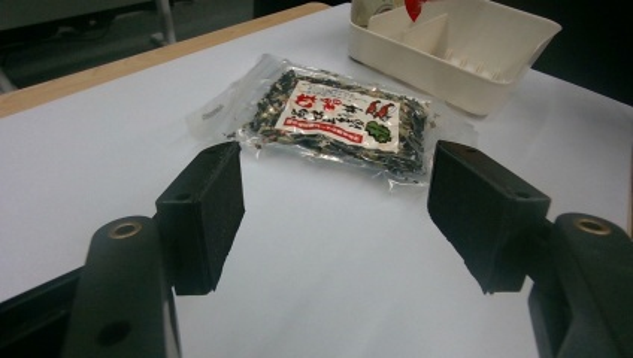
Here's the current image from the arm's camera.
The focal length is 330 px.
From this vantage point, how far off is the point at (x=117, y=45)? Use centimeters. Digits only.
173.0
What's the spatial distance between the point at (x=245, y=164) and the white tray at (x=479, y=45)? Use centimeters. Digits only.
38.5
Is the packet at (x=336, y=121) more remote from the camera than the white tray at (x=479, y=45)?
no
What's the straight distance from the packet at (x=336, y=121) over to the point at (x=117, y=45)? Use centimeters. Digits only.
189.9
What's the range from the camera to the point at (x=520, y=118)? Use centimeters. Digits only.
40.8
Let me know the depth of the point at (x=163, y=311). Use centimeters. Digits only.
5.2
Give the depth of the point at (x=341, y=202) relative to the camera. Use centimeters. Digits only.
27.4
